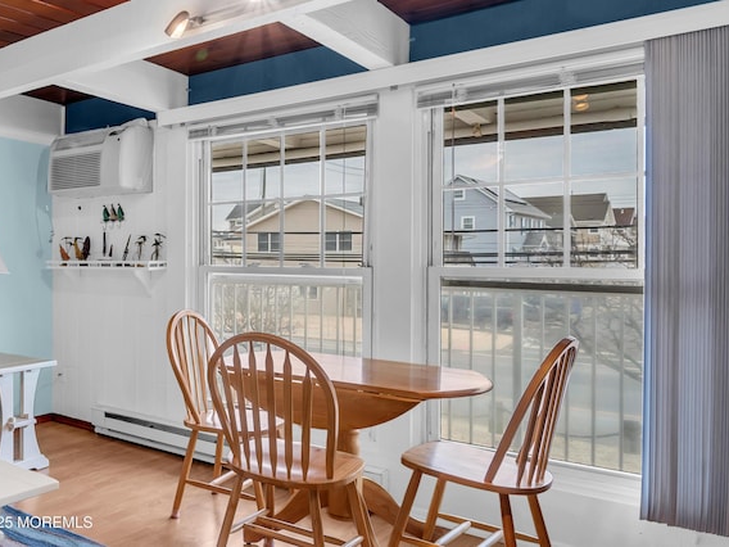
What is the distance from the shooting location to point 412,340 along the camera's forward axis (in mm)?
2791

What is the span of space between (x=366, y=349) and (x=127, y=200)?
202 cm

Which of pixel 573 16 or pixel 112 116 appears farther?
pixel 112 116

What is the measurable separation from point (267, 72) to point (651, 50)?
1.97 m

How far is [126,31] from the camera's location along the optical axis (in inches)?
101

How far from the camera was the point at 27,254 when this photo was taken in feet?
14.1

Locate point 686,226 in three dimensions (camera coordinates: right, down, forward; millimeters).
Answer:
(1121, -163, 2064)

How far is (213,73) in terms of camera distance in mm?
3553

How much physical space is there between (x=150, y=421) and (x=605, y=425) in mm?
2683

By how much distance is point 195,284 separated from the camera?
11.9 ft

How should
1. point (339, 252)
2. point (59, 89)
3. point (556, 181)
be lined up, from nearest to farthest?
point (556, 181) < point (339, 252) < point (59, 89)

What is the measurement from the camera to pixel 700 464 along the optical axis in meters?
2.03

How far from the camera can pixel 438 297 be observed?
2.78m

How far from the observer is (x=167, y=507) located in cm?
286

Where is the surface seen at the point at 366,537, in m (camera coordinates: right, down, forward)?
(0.01, 0.93, 2.11)

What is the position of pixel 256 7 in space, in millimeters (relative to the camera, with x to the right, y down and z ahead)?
(-381, -936, 2114)

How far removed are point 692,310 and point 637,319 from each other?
0.32 metres

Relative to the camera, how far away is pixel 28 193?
14.1 feet

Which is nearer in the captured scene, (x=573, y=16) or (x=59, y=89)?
(x=573, y=16)

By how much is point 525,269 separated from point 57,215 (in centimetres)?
346

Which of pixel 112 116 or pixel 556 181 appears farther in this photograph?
pixel 112 116

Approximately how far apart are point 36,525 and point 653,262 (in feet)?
8.98

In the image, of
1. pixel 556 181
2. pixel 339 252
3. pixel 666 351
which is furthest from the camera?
pixel 339 252
